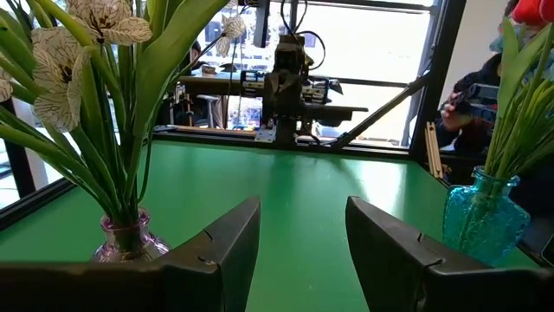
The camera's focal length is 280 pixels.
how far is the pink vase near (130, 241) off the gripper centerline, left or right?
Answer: For the pink vase near (130, 241): 10.6 centimeters to the left.
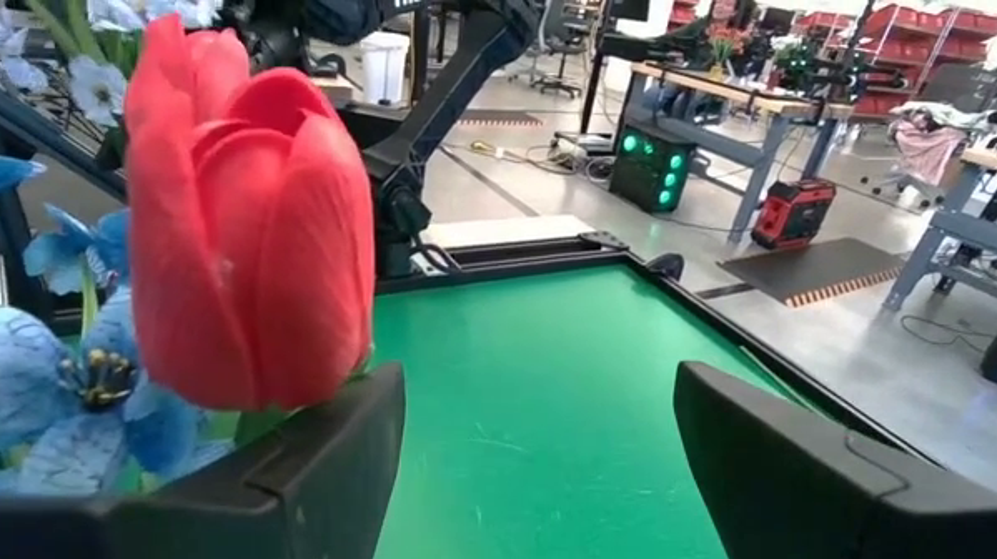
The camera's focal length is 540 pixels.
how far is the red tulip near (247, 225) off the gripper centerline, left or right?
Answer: For the red tulip near (247, 225): 4.0 centimeters to the left.
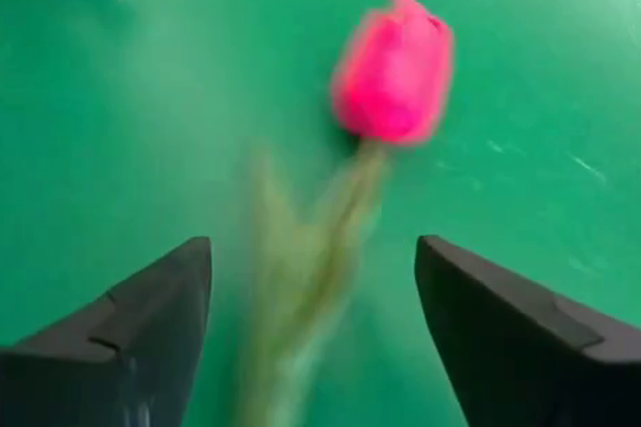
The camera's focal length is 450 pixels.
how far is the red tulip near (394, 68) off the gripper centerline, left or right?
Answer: For the red tulip near (394, 68): 2.8 centimeters to the right.
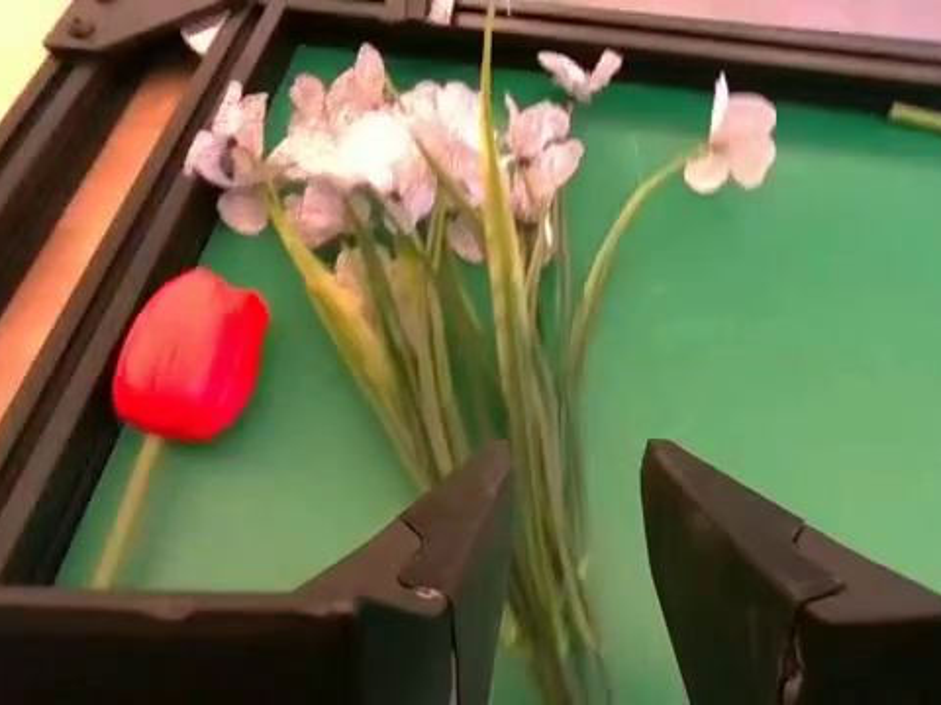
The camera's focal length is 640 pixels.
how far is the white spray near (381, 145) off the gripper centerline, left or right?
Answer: For the white spray near (381, 145): 5.0 centimeters to the left.
